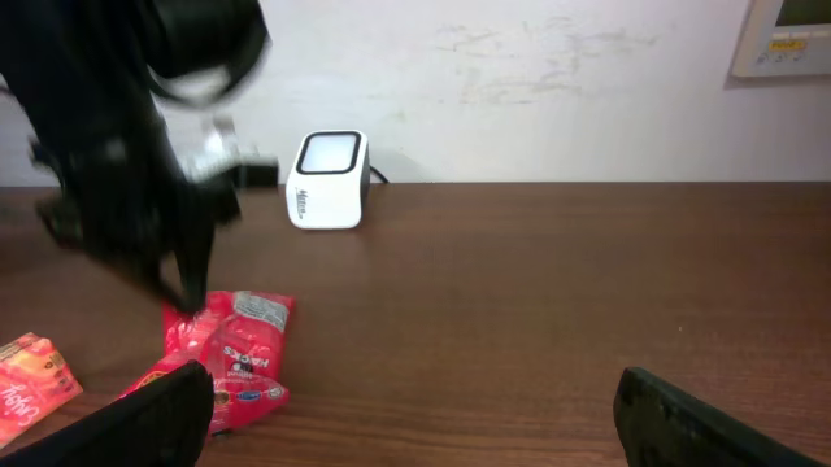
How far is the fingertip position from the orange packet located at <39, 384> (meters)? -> 0.323 metres.
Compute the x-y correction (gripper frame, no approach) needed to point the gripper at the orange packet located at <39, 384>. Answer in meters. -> Left by 0.254 metres, then down by 0.141 metres.
